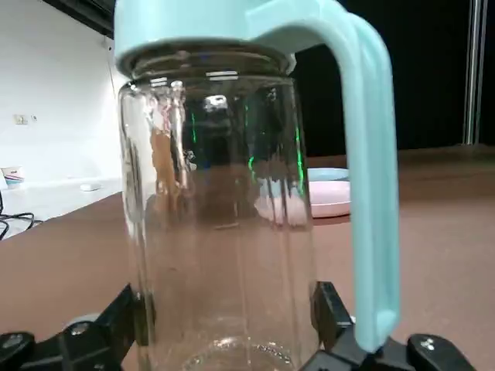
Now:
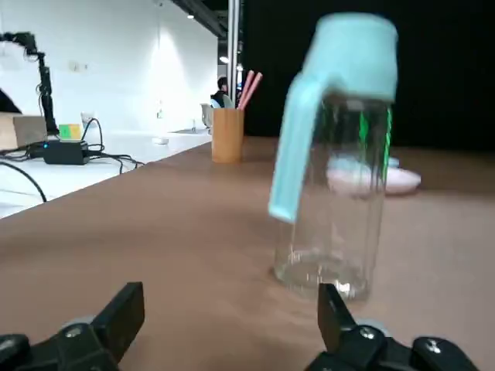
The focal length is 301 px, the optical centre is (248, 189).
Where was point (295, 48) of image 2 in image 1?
hidden
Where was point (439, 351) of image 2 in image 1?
on the gripper
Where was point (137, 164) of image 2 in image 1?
[33, 223]
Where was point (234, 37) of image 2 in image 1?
hidden
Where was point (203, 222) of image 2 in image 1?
[50, 314]
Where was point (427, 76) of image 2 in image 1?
hidden
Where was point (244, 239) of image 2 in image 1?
hidden
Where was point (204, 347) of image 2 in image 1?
out of view
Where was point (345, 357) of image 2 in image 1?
on the gripper
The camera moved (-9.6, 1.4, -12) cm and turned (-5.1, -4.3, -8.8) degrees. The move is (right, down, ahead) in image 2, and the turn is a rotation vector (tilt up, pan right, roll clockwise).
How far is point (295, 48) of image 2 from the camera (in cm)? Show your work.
Match in image 1: hidden, so can't triangulate
Depth ≈ 125.4 cm
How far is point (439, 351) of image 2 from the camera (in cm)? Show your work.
Match in image 1: it moves with the camera, so can't triangulate
Depth ≈ 8.6 cm
